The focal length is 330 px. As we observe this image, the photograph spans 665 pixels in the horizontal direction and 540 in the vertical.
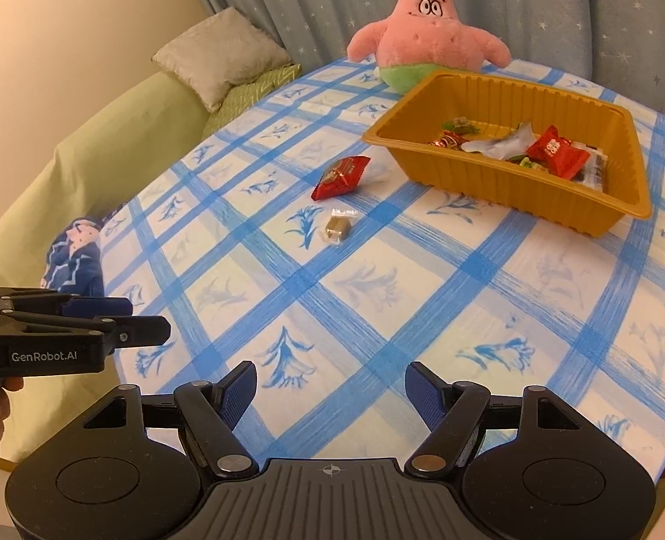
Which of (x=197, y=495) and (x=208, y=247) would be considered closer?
(x=197, y=495)

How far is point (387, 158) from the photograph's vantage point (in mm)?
393

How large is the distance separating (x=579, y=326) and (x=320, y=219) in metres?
0.273

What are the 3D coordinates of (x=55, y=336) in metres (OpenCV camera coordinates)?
(-0.122, 0.027, 0.106)

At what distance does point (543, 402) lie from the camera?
0.242ft

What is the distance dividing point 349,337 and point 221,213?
266 mm

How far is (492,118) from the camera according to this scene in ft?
1.227

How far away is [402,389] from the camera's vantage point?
0.220 meters

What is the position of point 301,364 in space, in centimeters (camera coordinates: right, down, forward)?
(-2.5, 7.5, 25.6)

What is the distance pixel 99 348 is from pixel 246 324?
0.176 metres

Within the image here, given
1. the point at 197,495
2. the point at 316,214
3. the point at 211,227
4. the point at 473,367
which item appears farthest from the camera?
the point at 211,227

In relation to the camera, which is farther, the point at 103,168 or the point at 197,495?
the point at 103,168

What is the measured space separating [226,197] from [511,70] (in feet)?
1.901

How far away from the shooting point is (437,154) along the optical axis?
10.40 inches

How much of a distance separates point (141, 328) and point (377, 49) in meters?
0.491

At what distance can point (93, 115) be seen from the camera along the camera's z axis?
1.044 m

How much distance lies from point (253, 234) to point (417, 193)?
0.189 metres

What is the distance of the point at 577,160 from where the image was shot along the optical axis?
0.250 meters

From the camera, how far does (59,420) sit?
807 millimetres

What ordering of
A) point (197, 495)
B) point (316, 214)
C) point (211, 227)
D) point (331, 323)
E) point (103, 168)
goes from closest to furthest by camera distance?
point (197, 495), point (331, 323), point (316, 214), point (211, 227), point (103, 168)

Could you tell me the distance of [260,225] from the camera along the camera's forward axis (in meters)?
0.381

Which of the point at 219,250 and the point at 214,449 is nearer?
the point at 214,449

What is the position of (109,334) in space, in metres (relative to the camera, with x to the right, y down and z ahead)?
(-0.119, 0.032, 0.145)
